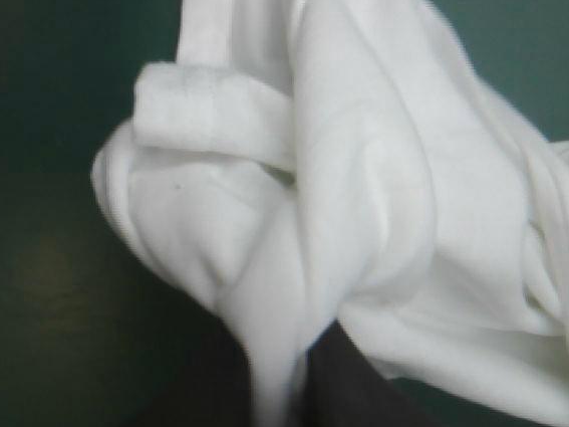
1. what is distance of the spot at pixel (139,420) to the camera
0.069 metres
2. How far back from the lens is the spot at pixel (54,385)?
0.207 metres
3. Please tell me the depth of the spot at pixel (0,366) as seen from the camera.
0.206 metres
